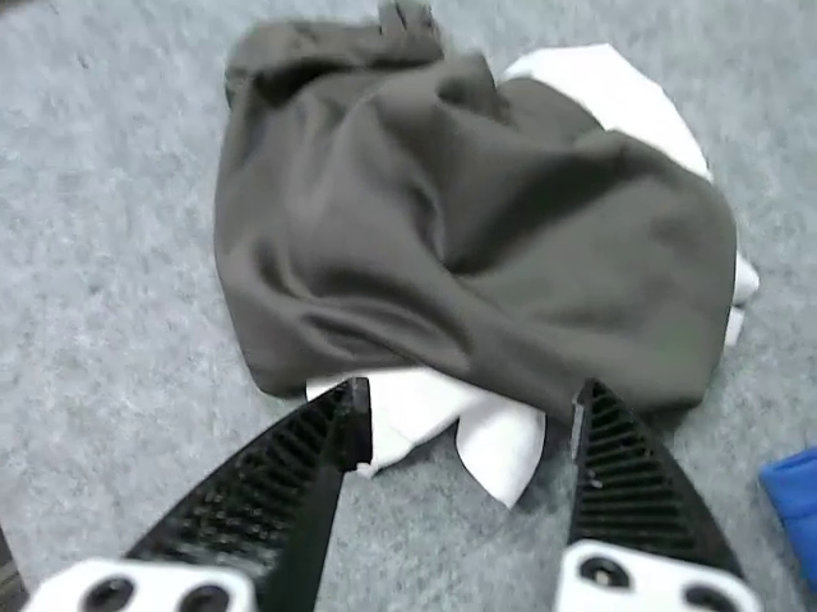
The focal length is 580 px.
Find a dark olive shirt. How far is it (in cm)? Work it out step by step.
Pixel: (447, 244)
Opposite edges: (214, 201), (736, 246)
Apparent span = √((736 − 214)² + (246 − 201)²) = 524 px
True span ≈ 23.8 cm
Depth = focal length × true span ÷ apparent span = 580 × 23.8 ÷ 524 = 26.3 cm
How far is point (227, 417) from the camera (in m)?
0.267
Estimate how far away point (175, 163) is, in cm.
31.9
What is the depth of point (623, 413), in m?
0.115
